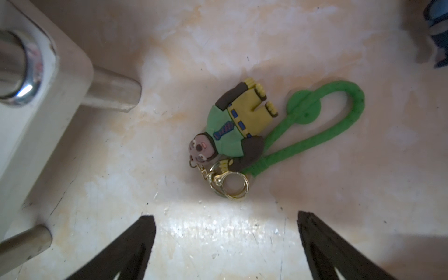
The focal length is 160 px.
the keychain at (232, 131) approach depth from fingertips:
2.9 centimetres.
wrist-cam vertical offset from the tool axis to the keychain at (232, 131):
Up: 4.6 centimetres.
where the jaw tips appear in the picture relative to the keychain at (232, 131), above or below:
Below.
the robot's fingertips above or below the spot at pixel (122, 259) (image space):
Above.
